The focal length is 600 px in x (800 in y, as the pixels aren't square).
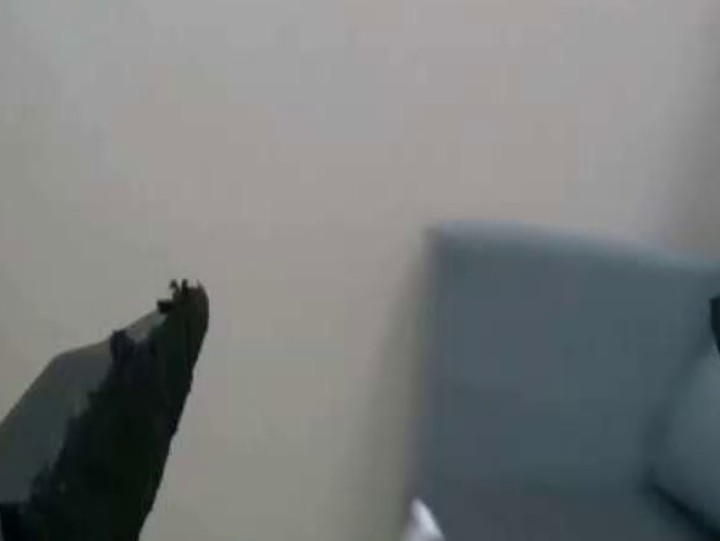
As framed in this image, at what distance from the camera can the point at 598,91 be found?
1.070m

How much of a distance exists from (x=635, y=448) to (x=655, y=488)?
0.057 metres

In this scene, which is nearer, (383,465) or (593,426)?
(593,426)

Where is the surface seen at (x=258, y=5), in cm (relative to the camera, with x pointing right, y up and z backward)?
(-16.4, 32.8, -101.2)

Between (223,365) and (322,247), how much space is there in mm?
236

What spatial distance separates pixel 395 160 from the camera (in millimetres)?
1059

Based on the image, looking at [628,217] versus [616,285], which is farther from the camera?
[628,217]

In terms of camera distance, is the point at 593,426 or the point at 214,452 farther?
the point at 214,452

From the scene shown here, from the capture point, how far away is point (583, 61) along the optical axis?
106.1 cm

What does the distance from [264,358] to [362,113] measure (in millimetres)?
369

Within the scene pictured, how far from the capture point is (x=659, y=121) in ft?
3.555

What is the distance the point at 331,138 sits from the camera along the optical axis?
104.7 centimetres

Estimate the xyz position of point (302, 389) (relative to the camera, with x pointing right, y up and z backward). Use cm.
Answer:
(-10.2, -16.4, -109.2)

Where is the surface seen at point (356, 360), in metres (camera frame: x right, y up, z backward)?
(-0.004, -0.124, -1.094)

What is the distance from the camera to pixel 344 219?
106.4cm

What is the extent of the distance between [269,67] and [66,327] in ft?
1.565

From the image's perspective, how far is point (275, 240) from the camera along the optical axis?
1.058 meters

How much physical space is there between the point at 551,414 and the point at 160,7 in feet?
2.642

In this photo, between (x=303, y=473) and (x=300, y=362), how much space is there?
0.160m

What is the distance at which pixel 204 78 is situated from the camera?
101.9cm

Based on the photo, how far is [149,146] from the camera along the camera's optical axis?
3.360 feet
